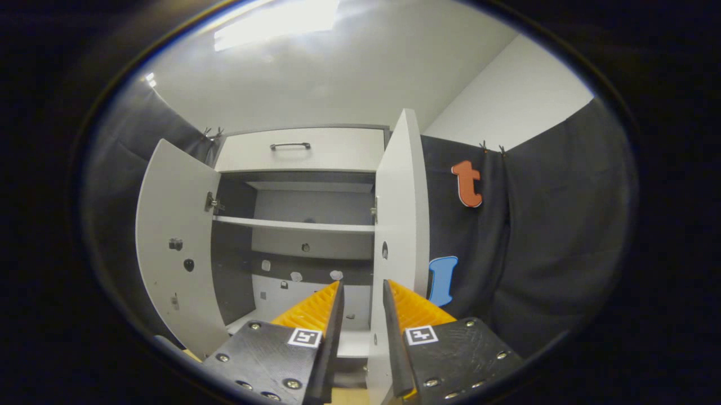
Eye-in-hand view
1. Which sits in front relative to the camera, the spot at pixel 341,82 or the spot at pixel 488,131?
The spot at pixel 488,131.
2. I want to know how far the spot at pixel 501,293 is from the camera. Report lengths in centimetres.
57.6 cm.
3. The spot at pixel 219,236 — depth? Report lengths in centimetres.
42.4 cm.
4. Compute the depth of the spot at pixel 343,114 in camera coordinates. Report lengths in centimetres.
226.6 cm.
